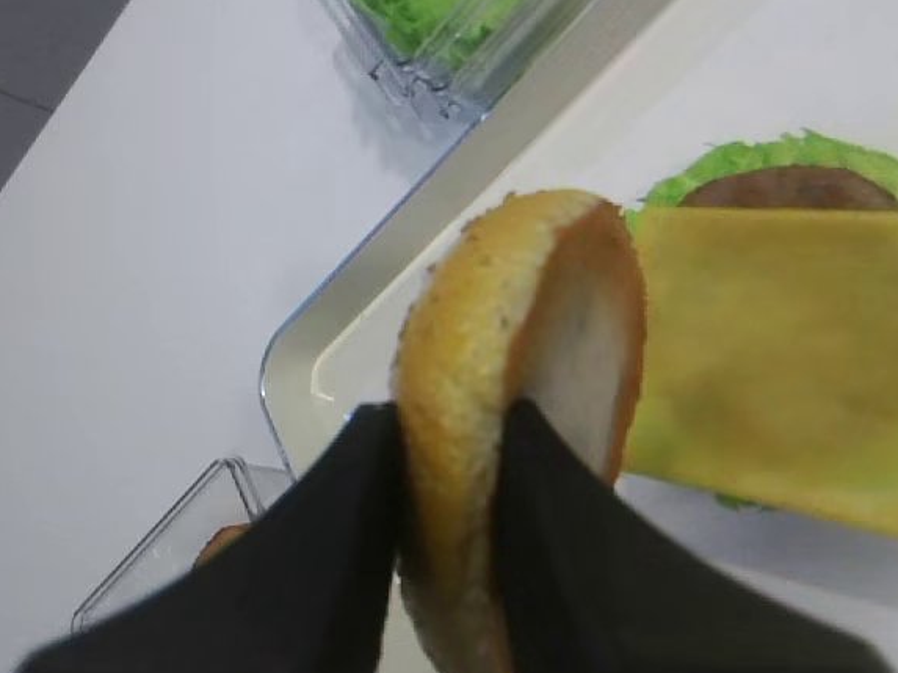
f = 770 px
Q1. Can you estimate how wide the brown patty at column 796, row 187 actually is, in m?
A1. 0.012m.

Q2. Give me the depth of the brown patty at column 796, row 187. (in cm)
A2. 21.6cm.

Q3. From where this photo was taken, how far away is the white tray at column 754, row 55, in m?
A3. 0.283m.

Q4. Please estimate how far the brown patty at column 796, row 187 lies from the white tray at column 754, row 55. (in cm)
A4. 9.0cm.

